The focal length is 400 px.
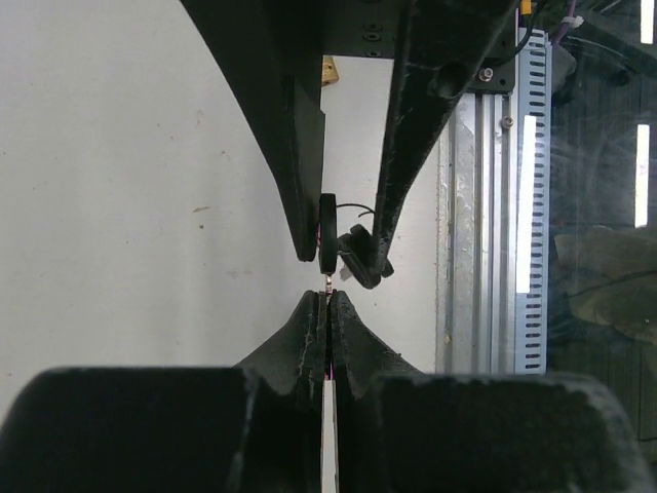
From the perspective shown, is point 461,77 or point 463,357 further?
point 463,357

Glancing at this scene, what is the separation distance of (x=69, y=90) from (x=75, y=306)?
0.634 feet

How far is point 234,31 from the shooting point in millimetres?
89

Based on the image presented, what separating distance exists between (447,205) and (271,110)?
1.105ft

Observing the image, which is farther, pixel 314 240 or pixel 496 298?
pixel 496 298

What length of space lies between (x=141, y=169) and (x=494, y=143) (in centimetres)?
35.1

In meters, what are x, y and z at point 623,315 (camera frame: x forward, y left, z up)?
(0.448, -0.331, -0.073)

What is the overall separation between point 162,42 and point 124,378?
41.3cm

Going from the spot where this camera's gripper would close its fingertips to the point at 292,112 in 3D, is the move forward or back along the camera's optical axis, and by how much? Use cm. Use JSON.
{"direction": "back", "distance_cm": 4.2}

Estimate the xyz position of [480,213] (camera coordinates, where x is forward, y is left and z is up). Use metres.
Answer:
(0.420, -0.159, 0.039)

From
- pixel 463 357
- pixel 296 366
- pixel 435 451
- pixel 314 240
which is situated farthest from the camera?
pixel 463 357

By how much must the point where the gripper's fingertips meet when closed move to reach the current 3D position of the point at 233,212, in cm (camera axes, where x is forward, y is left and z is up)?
(23.0, 9.0, 5.4)

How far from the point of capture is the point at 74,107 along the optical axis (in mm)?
357

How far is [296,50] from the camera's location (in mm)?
105

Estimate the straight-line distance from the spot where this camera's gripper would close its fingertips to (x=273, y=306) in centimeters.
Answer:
24.5

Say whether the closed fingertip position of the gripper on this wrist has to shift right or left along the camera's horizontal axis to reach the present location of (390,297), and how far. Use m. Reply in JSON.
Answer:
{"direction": "right", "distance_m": 0.061}

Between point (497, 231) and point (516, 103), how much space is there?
0.452 ft

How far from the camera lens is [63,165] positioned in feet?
1.169

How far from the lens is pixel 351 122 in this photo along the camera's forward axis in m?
0.395

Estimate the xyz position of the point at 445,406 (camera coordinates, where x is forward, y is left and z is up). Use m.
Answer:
(0.032, -0.009, -0.013)

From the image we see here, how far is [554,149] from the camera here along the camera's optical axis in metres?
0.431

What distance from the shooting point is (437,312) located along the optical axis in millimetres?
414

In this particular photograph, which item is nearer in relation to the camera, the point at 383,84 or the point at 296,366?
the point at 296,366

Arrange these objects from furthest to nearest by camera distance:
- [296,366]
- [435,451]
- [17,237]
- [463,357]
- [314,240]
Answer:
1. [463,357]
2. [17,237]
3. [314,240]
4. [296,366]
5. [435,451]

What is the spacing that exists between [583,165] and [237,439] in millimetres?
507

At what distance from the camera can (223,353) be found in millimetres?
379

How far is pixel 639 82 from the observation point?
44.6cm
